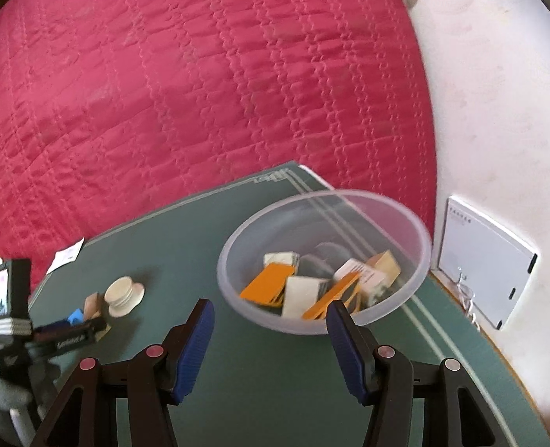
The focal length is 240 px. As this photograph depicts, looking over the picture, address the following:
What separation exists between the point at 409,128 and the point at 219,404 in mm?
783

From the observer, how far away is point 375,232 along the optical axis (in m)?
0.29

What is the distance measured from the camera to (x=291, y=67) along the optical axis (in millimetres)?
503

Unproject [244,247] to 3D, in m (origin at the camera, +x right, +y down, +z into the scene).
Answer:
(-0.037, 0.029, 0.291)

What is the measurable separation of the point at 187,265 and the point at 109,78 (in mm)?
522

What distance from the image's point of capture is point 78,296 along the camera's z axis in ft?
1.06

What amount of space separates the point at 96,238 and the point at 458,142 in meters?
1.12

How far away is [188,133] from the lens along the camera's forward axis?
529mm

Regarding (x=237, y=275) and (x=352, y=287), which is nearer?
(x=352, y=287)

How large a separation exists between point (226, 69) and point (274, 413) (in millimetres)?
620

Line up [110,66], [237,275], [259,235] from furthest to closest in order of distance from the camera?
[110,66] → [259,235] → [237,275]

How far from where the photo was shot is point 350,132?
59.6 cm

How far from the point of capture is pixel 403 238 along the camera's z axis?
0.828 ft

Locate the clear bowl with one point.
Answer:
(417, 273)

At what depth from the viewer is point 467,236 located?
0.63m

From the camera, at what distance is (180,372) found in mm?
63

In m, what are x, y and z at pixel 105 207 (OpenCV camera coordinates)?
(-0.463, -0.052, 0.546)

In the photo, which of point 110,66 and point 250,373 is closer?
point 250,373
